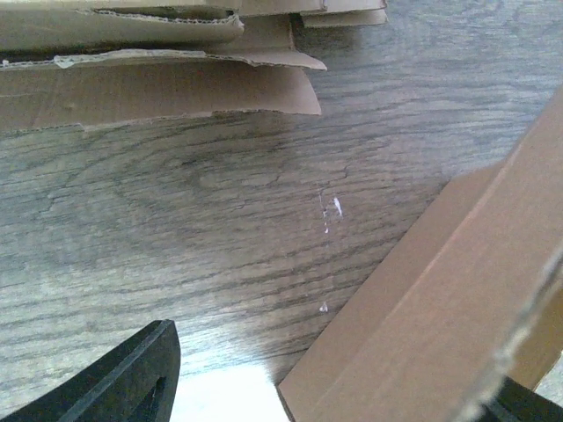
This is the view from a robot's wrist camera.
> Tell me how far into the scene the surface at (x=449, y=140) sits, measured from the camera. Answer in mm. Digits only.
243
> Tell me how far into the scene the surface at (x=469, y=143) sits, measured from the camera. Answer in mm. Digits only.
247
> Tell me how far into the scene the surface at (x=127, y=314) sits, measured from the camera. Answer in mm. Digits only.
186
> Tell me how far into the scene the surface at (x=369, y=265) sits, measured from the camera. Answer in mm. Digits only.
220
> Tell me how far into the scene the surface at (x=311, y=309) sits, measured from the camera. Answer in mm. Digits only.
209
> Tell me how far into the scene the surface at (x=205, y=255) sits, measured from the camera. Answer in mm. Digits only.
198
